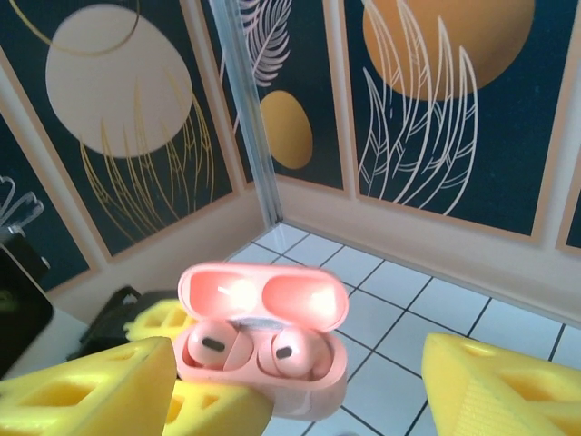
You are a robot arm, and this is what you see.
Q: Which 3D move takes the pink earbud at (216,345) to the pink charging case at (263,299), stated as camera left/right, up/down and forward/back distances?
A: Right: 1.5 cm / up: 1.4 cm / forward: 0.7 cm
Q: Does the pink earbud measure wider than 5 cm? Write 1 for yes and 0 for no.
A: 0
